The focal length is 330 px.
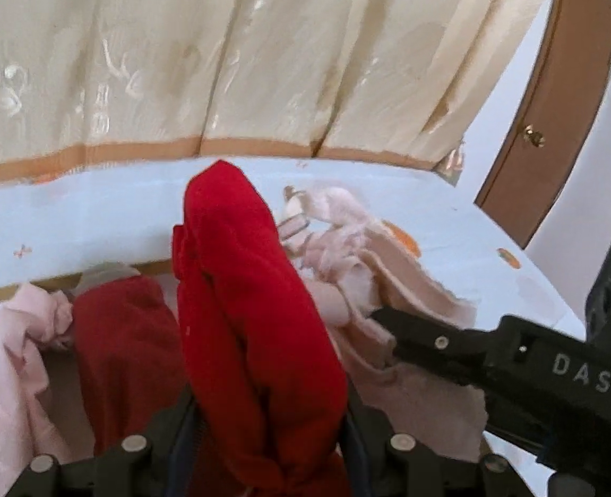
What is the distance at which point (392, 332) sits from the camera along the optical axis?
0.422 ft

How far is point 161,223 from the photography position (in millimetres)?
296

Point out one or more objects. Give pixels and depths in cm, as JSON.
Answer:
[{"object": "dark red roll", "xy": [124, 339], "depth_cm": 13.9}]

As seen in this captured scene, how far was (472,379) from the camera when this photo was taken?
0.096 metres

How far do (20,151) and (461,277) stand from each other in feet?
1.856

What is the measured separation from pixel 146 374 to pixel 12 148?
0.366 metres

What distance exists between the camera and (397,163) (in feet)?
2.025

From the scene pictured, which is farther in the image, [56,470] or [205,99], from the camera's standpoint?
[205,99]

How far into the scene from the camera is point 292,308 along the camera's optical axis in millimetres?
95

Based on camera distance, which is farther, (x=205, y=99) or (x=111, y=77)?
(x=205, y=99)

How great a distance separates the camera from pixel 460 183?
84.1cm

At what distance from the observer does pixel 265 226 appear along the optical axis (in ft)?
0.372

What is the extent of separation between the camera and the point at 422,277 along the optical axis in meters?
0.138

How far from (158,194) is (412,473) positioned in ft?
1.158

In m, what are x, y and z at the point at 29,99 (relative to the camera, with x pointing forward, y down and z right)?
(0.243, -0.192, -0.303)

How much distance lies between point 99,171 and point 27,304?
27.5cm

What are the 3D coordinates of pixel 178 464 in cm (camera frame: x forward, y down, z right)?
(6.4, 5.4, -3.1)

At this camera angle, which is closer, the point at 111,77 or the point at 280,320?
the point at 280,320
